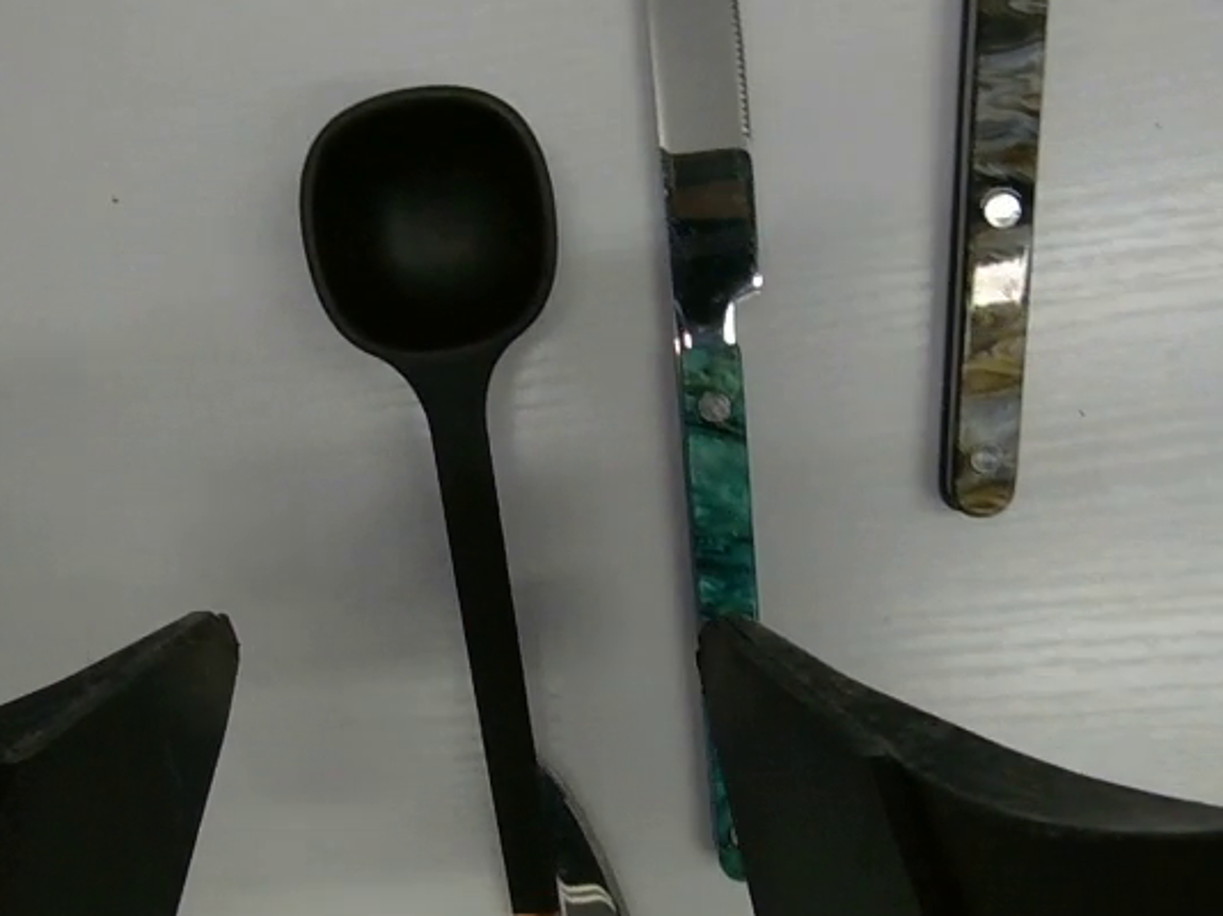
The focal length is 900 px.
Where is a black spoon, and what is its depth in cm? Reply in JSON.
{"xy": [427, 184], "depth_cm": 16.6}
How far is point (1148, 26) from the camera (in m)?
0.161
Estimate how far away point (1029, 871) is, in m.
0.057
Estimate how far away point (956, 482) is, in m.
0.174
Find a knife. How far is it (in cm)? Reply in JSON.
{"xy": [697, 35], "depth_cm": 16.9}
